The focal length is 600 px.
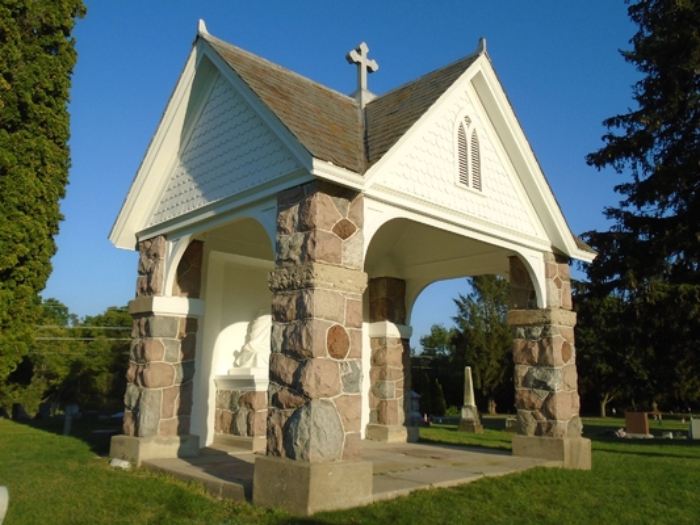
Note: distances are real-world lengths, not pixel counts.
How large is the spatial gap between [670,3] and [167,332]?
50.6ft

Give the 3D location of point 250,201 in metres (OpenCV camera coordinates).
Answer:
(-1.13, -0.69, 6.81)

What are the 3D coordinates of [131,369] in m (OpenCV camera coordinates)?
(-3.00, 1.47, 8.25)

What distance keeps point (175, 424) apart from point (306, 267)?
12.1 feet

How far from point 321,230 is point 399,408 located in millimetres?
5638

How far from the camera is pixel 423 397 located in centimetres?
3214

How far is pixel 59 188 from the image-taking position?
15.1 metres

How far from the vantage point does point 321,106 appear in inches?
314

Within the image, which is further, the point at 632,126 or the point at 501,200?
the point at 632,126

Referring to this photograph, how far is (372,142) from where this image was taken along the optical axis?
7.21 m

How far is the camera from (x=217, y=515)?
518cm

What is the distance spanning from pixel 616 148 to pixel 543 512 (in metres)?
13.9

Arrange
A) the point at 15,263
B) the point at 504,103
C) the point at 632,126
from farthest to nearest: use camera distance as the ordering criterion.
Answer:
1. the point at 632,126
2. the point at 15,263
3. the point at 504,103

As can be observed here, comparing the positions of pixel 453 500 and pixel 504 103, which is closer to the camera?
pixel 453 500

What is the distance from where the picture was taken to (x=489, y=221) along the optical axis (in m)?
8.23

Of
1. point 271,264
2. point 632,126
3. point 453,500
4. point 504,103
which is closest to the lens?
point 453,500

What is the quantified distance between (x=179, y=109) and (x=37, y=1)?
9.23m

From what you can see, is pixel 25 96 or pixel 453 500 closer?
pixel 453 500

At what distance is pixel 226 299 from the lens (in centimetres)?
959

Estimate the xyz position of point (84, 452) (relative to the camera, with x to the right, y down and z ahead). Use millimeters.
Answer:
(-3874, 2770, 8759)

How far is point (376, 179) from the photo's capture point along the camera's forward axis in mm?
6418

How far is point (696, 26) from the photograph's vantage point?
15.4 metres

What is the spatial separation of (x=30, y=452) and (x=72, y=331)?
133 ft
